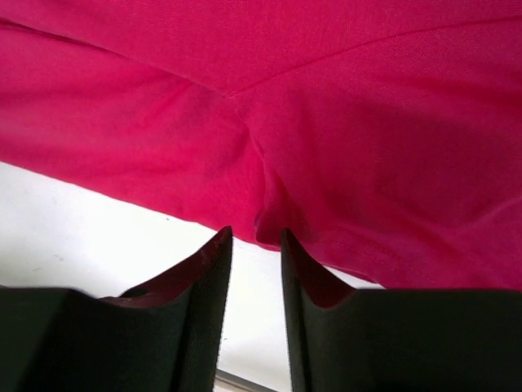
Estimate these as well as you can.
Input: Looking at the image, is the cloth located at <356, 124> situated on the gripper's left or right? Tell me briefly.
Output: Easy: right.
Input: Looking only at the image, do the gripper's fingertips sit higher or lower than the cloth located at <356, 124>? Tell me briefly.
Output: The gripper's fingertips are lower in the image.
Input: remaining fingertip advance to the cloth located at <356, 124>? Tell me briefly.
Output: 1.0 inches more.
